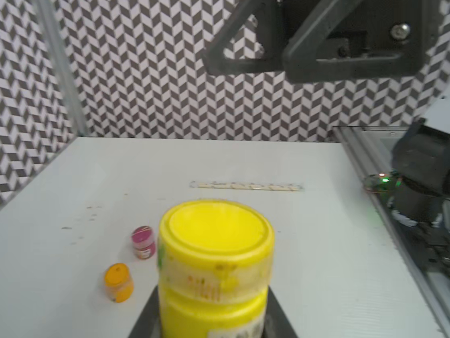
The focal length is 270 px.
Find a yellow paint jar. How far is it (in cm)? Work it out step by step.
Position in the image: (215, 236)
Edge pixels: (159, 280), (269, 280)
Apparent size = 269 - 159 = 110 px
Physical size ~ 3.1 cm
Depth = focal length * physical size / apparent size = 270 * 3.1 / 110 = 7.6 cm
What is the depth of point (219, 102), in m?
0.712
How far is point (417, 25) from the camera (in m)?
0.130
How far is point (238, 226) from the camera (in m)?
0.083
